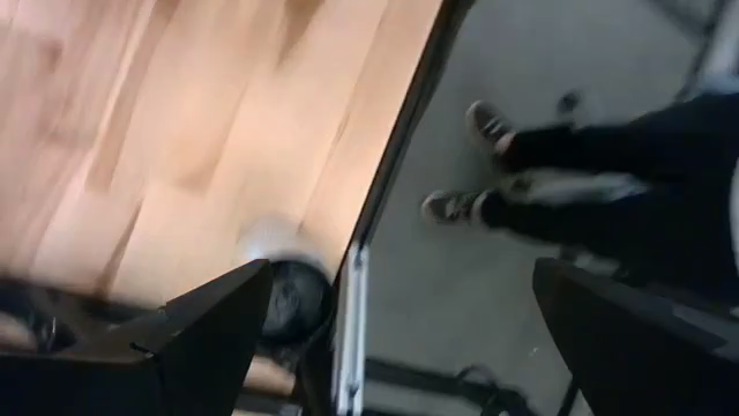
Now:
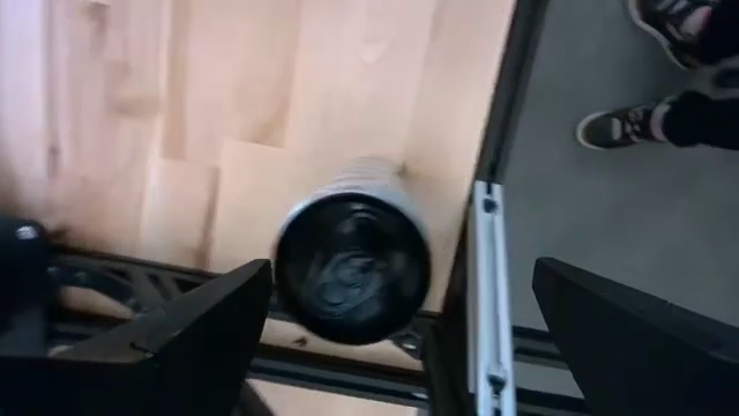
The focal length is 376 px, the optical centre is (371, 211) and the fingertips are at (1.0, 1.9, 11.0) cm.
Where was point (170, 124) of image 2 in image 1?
[100, 159]
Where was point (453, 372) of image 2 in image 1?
[319, 384]
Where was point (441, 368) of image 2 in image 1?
[311, 380]
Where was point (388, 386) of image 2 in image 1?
[261, 403]
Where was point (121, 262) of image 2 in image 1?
[11, 278]
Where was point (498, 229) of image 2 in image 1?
[362, 283]
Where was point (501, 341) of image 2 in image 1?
[357, 361]
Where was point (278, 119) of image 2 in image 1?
[208, 171]
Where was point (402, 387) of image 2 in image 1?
[271, 405]
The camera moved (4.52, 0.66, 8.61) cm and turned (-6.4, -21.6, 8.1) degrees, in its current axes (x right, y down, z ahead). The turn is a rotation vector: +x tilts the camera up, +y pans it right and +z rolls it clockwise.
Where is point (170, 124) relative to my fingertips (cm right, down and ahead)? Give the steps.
In image 1: (100, 159)
Lens distortion: small
Without the rotation = (100, 159) rotated by (6.4, 21.6, -8.1) degrees = (267, 152)
Parallax in x = 267 - 170 = 97 px
Pixels from centre = 267 - 371 = -104 px
Depth = (focal length * move right - pixels from centre * move ahead) / parallax = (376 * 4.52 - (-104) * 8.61) / 97 = (1699.52 - (-895.44)) / 97 = 2594.96 / 97 = 26.8 cm
Right of the camera ≈ -14.5 cm
Down from the camera ≈ -6.3 cm
From the fingertips = (right, down, depth) - fingertips = (-14.5, -6.3, 26.8) - (1.0, 1.9, 11.0) = (-15.5, -8.2, 15.8) cm
If I closed now, would that point be between the fingertips? no
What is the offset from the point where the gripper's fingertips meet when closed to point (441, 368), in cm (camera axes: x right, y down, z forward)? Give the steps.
In image 1: (311, 380)
Lens distortion: small
Without the rotation = (311, 380) rotated by (6.4, 21.6, -8.1) degrees = (475, 331)
Parallax in y = 331 - 368 = -37 px
Pixels from centre = 331 - 211 = 120 px
Depth = (focal length * move down - pixels from centre * move ahead) / parallax = (376 * 0.66 - 120 * 8.61) / (-37) = (248.16 - 1033.2) / (-37) = -785.04 / (-37) = 21.2 cm
Right of the camera = (x - centre x) * depth / focal length = (441 - 371) * 21.2 / 376 = 3.9 cm
Down from the camera = (y - centre y) * depth / focal length = (368 - 211) * 21.2 / 376 = 8.9 cm
From the fingertips = (right, down, depth) - fingertips = (3.9, 8.9, 21.2) - (1.0, 1.9, 11.0) = (2.9, 7.0, 10.2) cm
If I closed now, would that point be between the fingertips? no
